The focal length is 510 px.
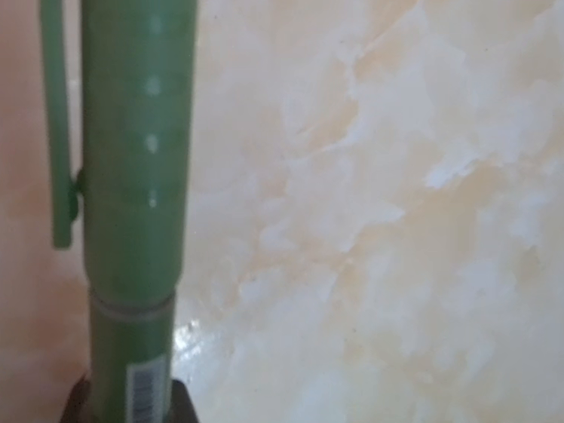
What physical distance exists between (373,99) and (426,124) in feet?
0.057

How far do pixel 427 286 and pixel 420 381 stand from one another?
23 mm

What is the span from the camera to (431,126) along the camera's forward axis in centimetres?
13.8

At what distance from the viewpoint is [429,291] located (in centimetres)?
14.8

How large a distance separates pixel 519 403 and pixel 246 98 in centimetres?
11.8

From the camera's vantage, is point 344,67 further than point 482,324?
No

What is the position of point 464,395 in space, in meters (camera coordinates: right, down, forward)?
(0.043, 0.043, 0.163)

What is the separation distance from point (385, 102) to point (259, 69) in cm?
3.5

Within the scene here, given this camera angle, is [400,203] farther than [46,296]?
Yes

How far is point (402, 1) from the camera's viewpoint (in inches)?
4.92

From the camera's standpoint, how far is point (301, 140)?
0.383ft

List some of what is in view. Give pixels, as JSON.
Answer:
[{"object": "dark green pen", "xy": [129, 323]}]

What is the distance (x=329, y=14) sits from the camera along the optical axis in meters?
0.114

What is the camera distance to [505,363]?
0.169 m

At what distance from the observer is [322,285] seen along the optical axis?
12.8 centimetres

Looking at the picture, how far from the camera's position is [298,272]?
4.86 inches

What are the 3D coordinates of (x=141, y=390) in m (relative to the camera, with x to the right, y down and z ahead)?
(-0.019, 0.022, 0.069)

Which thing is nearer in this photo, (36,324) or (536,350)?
(36,324)
